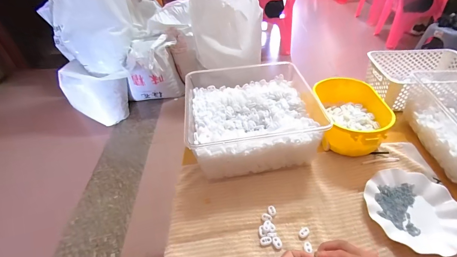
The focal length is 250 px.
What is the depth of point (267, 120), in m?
0.575
